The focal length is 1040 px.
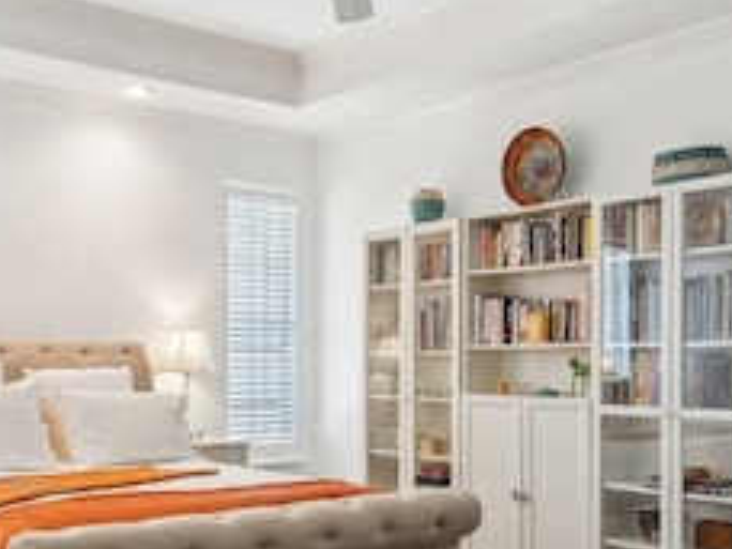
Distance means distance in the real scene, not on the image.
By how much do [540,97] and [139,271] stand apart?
7.88 feet

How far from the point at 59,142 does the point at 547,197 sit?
8.61 feet

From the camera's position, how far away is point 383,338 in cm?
610

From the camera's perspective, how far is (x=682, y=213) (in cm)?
455

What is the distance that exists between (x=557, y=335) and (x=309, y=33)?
2049mm

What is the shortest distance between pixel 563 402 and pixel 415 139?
1.99 metres

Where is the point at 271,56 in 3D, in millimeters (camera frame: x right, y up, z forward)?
(-536, 1186, 5914)

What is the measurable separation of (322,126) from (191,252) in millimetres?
1140

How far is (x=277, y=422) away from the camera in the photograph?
6517mm

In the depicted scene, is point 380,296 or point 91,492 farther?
point 380,296

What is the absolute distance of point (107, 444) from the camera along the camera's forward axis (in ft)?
15.7

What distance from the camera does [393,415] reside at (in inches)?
237

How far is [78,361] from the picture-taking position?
5512 mm

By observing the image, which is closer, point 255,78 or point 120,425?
point 120,425

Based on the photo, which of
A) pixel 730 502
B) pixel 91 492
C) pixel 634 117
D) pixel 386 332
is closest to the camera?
pixel 91 492

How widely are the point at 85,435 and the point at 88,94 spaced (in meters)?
1.96

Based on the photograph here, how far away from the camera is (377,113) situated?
6.20m

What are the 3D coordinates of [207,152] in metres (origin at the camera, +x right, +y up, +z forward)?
(-0.96, 0.71, 6.31)

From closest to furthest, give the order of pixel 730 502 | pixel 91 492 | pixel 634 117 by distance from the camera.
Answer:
pixel 91 492 → pixel 730 502 → pixel 634 117

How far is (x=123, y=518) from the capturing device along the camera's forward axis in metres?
3.12

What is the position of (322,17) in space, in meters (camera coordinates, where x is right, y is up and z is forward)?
(-0.23, 1.27, 5.39)

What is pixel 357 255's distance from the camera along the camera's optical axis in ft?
21.4

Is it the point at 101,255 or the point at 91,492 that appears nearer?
the point at 91,492
